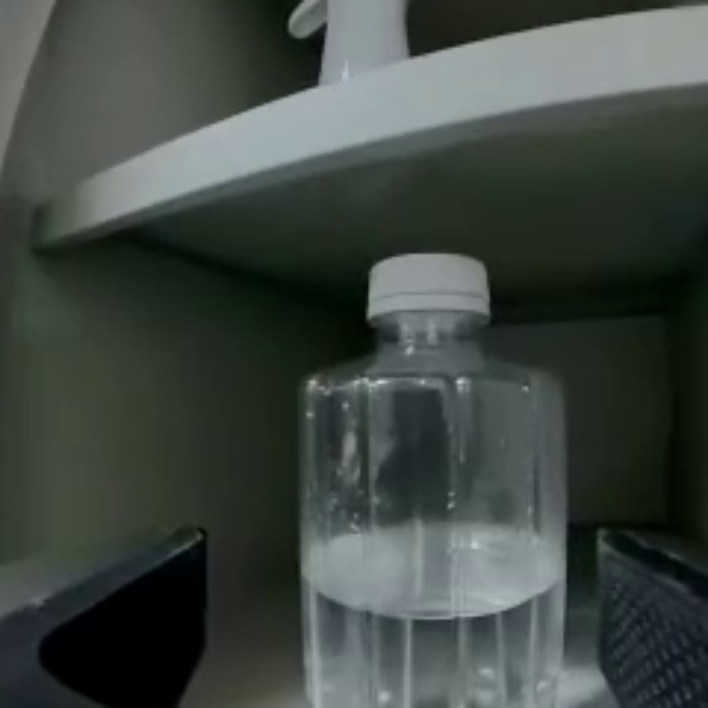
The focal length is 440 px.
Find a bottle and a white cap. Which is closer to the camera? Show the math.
Bottle: pixel (432, 443), depth ≈ 10.1 cm
White cap: pixel (411, 281), depth ≈ 12.8 cm
Depths: 10.1 < 12.8
Closer to the camera: bottle
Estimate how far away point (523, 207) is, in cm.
16.3
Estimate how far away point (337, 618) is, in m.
0.102
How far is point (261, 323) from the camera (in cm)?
29.0
